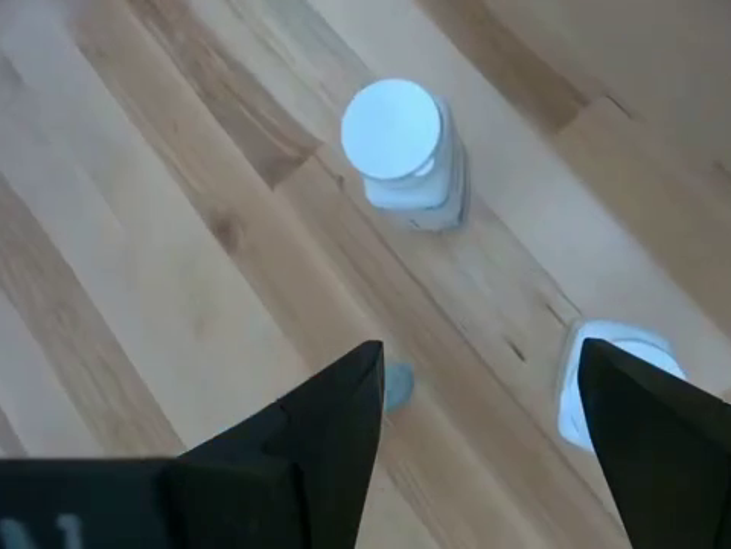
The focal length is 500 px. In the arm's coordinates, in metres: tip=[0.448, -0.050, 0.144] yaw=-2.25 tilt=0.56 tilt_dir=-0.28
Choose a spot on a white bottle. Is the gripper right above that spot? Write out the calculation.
White bottle: pixel (399, 142)
Going straight down, the gripper lands at: (530, 357)
Offset right in the picture ≈ -0.040 m
Offset up in the picture ≈ 0.080 m
Picture right, in the arm's axes = (cos(yaw), sin(yaw)) = (cos(-2.25), sin(-2.25)) = (-0.628, -0.778)
Picture up, in the arm's axes = (-sin(yaw), cos(yaw)) = (0.778, -0.628)
Move = offset right * picture right + offset up * picture up = -0.040 * (-0.628, -0.778) + 0.080 * (0.778, -0.628) = (0.087, -0.019) m
New position = tip + move = (0.448, -0.050) + (0.087, -0.019) = (0.535, -0.069) m
Distance to move = sqrt(0.087^2 + (-0.019)^2) = 0.089 m
Lined up (within 0.02 m)? 0.089 >= 0.02, so no
